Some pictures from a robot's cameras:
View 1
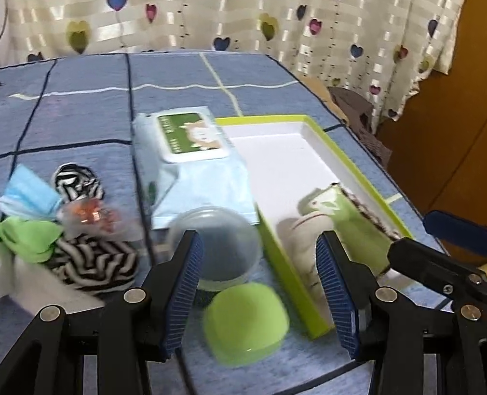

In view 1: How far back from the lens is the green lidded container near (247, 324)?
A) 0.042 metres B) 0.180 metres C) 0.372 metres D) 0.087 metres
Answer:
B
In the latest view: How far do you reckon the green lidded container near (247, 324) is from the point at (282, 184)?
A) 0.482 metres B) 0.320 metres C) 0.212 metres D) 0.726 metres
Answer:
C
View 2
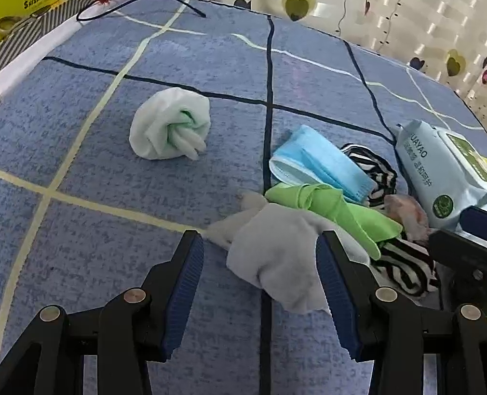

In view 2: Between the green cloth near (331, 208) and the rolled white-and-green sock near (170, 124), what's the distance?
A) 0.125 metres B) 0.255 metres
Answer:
A
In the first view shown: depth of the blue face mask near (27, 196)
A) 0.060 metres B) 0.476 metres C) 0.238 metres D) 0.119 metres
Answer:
C
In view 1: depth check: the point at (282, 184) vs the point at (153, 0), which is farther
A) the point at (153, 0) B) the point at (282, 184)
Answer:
A
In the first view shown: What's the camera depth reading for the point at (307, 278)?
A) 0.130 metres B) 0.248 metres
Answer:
B
